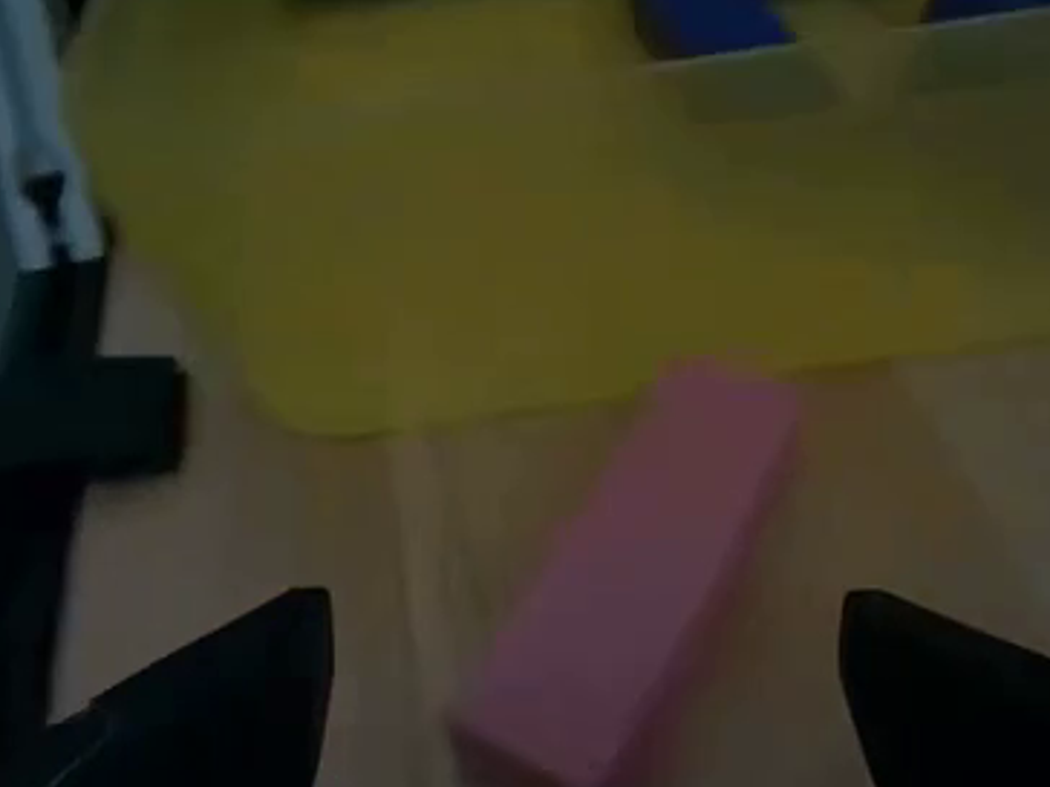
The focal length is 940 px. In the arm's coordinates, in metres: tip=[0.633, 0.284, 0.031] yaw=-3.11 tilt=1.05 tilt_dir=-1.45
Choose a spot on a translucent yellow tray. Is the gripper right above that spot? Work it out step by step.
Translucent yellow tray: pixel (731, 200)
Spot straight below the gripper: (608, 704)
Gap right in the image ≈ 0.025 m
Gap up in the image ≈ 0.064 m
Image right, in the arm's axes = (cos(yaw), sin(yaw)) = (cos(-3.11), sin(-3.11)) = (-1.000, -0.032)
Image up, in the arm's axes = (-sin(yaw), cos(yaw)) = (0.032, -1.000)
Move = gap right × image right + gap up × image up = 0.025 × (-1.000, -0.032) + 0.064 × (0.032, -1.000) = (-0.023, -0.065) m
Target = tip + move = (0.633, 0.284) + (-0.023, -0.065) = (0.610, 0.219) m
Length of the move = √((-0.023)² + (-0.065)²) = 0.069 m
Lined up (within 0.02 m)? 0.069 ≥ 0.02, so no
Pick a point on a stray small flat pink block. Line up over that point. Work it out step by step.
Stray small flat pink block: pixel (627, 575)
Spot straight below the gripper: (608, 704)
Gap right in the image ≈ 0.005 m
Gap up in the image ≈ 0.020 m
Image right, in the arm's axes = (cos(yaw), sin(yaw)) = (cos(-3.11), sin(-3.11)) = (-1.000, -0.032)
Image up, in the arm's axes = (-sin(yaw), cos(yaw)) = (0.032, -1.000)
Move = gap right × image right + gap up × image up = 0.005 × (-1.000, -0.032) + 0.020 × (0.032, -1.000) = (-0.004, -0.020) m
Target = tip + move = (0.633, 0.284) + (-0.004, -0.020) = (0.629, 0.264) m
Length of the move = √((-0.004)² + (-0.020)²) = 0.02040 m
Lined up already (within 0.02 m)? 0.02040 ≥ 0.02, so no
